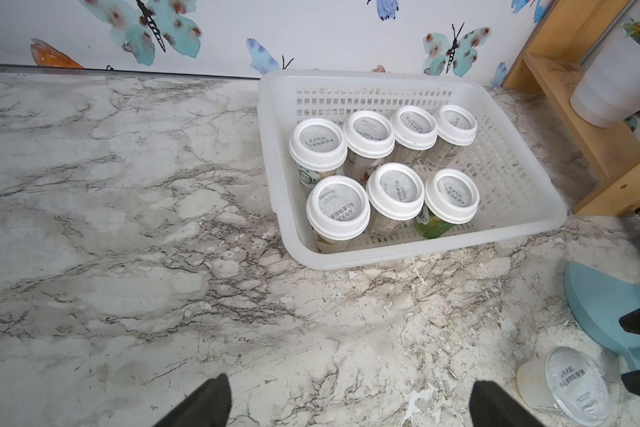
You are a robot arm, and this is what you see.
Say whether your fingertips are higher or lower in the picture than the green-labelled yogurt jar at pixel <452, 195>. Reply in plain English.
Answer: The fingertips are lower in the picture.
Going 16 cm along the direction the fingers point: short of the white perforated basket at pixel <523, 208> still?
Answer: yes
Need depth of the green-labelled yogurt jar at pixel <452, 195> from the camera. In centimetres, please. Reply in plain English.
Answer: Measured from the camera, the green-labelled yogurt jar at pixel <452, 195> is 32.5 cm away.
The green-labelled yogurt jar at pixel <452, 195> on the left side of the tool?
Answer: no
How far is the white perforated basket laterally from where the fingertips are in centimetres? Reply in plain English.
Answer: To line the gripper up with the white perforated basket, it needs to move 22.6 cm right.
